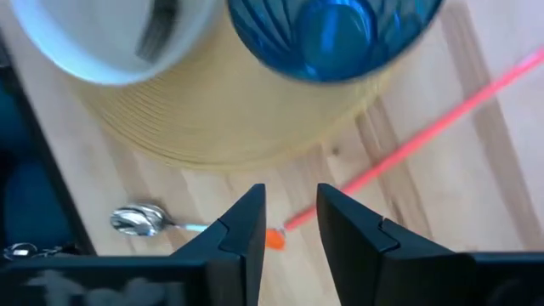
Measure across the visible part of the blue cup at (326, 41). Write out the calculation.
Real span ≈ 6.8 cm
Edges: (242, 41), (414, 41)
Span in pixels = 414 - 242 = 172 px
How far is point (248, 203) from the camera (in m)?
0.086
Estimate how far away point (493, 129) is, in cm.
20.1
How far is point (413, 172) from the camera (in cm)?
21.8
